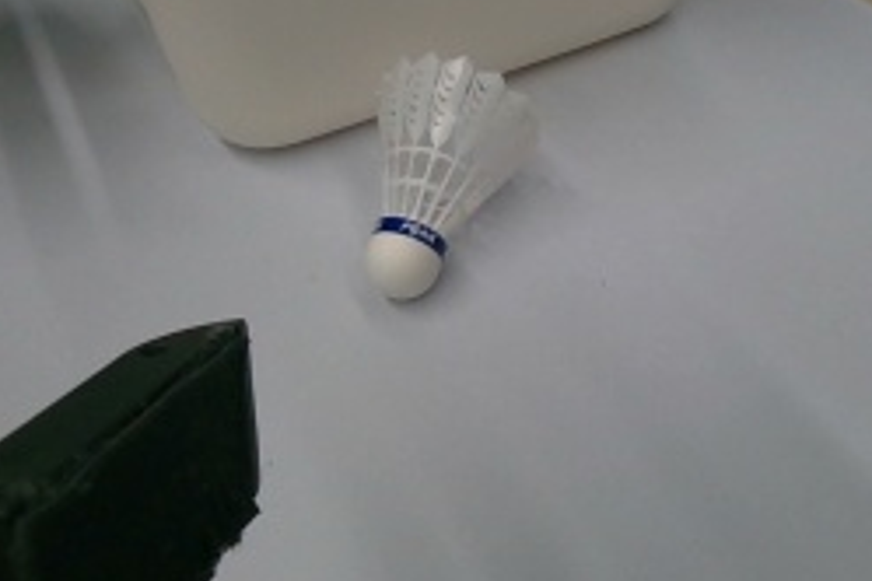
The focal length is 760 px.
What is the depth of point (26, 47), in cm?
36.9
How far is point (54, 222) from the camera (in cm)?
29.2
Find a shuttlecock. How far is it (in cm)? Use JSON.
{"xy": [436, 173], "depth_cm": 26.1}
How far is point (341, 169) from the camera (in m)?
0.313
